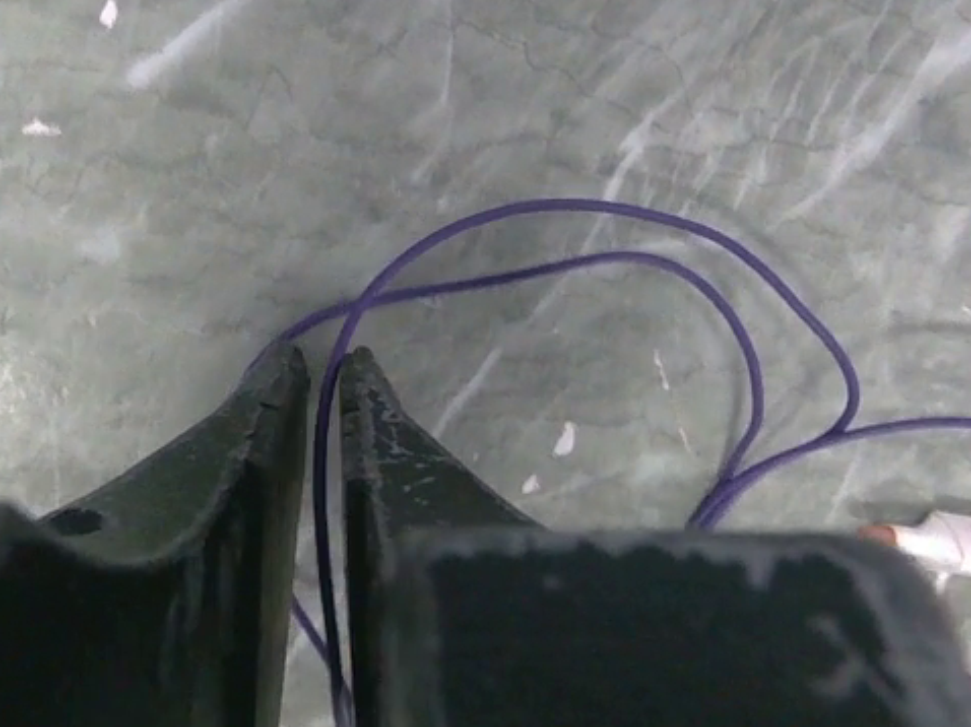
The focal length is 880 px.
**How far must the fingertips go to be at the white marker at column 965, row 547? Round it. Don't use digits.**
fourteen centimetres

